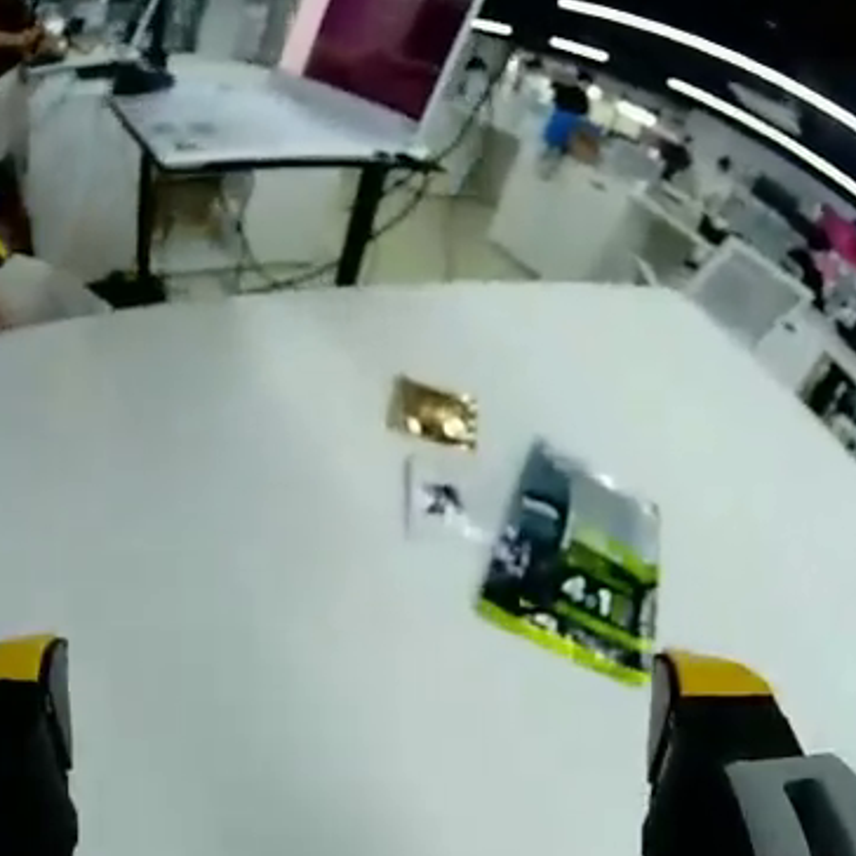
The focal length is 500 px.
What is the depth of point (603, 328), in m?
0.556
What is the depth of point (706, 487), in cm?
37.1
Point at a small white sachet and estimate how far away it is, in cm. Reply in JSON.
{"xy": [440, 499], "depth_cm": 28.9}
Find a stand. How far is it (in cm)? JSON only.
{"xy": [257, 123], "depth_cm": 39.9}
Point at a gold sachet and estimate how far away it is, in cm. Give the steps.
Position in the image: (433, 410)
Endpoints: (390, 401), (477, 425)
Size in the image = sqrt((477 - 390)**2 + (425 - 401)**2) = 90 px
Physical size ~ 6.4 cm
Distance from the camera = focal length * physical size / size in the image = 500 * 6.4 / 90 = 35.6 cm
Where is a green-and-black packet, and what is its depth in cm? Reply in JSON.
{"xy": [572, 565], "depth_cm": 27.2}
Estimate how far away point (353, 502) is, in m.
0.275
